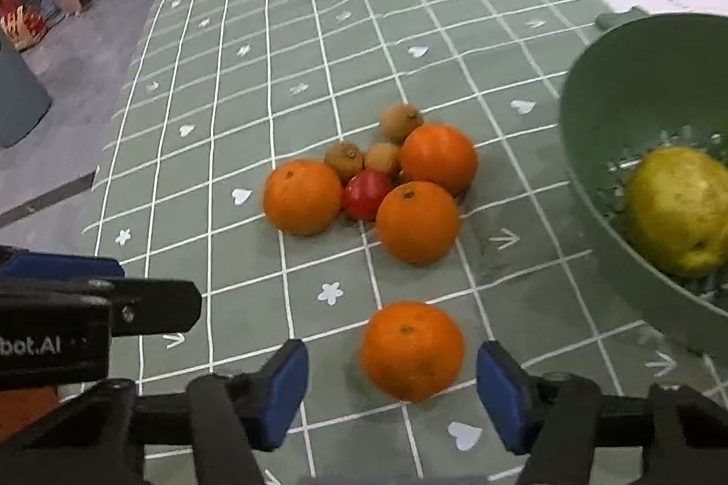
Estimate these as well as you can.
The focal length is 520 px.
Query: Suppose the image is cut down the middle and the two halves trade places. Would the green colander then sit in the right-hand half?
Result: no
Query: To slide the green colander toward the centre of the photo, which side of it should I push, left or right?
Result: right
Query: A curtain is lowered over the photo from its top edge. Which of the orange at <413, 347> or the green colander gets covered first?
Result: the green colander
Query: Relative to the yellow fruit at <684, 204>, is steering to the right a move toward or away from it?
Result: toward
